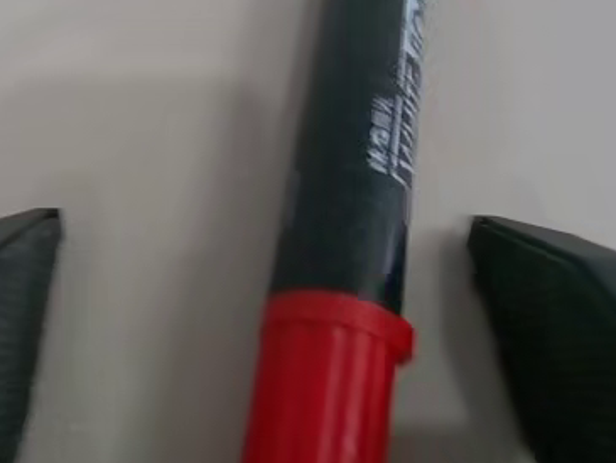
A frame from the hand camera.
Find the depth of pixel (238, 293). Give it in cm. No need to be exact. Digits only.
10
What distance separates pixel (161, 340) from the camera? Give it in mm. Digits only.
94
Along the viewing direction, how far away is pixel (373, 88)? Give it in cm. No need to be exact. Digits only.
10
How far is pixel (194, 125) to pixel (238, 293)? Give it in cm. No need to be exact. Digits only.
3
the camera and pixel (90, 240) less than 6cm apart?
No
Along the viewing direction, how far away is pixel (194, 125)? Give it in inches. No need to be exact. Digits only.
4
